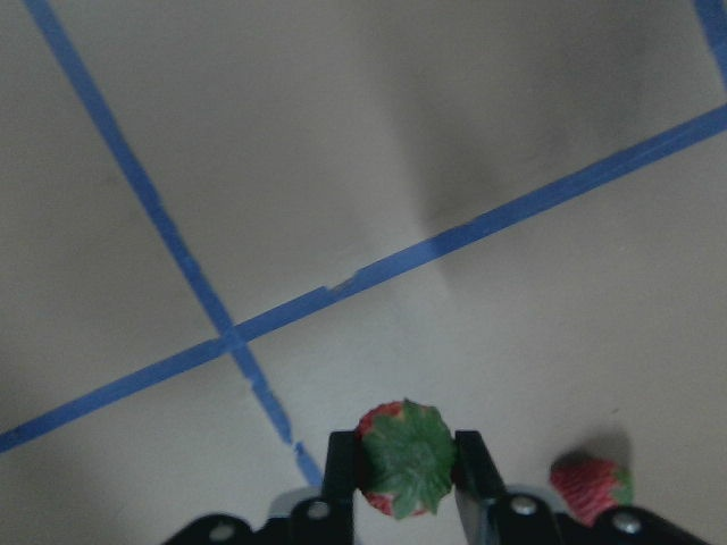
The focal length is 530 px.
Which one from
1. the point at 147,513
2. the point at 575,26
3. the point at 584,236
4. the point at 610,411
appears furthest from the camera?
the point at 147,513

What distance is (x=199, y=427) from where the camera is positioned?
10.70 inches

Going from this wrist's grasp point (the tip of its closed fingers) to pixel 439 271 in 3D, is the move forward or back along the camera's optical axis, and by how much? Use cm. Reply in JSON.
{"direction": "forward", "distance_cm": 8.0}

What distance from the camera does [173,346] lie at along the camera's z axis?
260mm

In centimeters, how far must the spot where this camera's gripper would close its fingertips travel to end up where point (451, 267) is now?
10.3

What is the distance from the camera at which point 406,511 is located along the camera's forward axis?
0.453 ft

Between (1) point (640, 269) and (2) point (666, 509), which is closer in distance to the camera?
(1) point (640, 269)

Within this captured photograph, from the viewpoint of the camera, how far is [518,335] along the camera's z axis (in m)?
0.246

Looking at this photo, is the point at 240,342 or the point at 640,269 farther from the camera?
the point at 240,342

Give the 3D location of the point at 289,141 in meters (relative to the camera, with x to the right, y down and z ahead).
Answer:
(-0.033, -0.058, 0.229)

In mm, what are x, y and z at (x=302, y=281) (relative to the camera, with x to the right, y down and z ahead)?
(-29, 3, 246)

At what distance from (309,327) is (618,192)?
15.0 cm

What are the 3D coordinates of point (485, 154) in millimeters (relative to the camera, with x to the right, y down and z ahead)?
(51, -51, 225)

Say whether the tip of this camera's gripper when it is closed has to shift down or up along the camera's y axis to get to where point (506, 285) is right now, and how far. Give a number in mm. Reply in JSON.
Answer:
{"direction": "up", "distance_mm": 53}

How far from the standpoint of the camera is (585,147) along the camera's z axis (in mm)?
221

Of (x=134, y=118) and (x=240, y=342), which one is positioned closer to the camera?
(x=134, y=118)

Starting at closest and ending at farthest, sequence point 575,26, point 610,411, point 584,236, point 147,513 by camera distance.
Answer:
point 575,26 → point 584,236 → point 610,411 → point 147,513

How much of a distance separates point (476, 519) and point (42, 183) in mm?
234

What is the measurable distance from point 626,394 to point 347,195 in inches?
6.36

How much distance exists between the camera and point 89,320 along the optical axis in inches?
10.23

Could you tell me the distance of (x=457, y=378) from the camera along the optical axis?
254mm

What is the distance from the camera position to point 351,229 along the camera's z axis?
23.8 cm

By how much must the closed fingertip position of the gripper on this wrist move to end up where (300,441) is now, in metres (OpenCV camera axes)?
(-0.045, 0.027, 0.109)

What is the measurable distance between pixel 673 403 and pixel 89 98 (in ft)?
0.987

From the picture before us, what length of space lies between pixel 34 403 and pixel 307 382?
14.7 centimetres

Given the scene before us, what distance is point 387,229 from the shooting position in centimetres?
23.7

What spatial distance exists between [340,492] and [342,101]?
15.9 cm
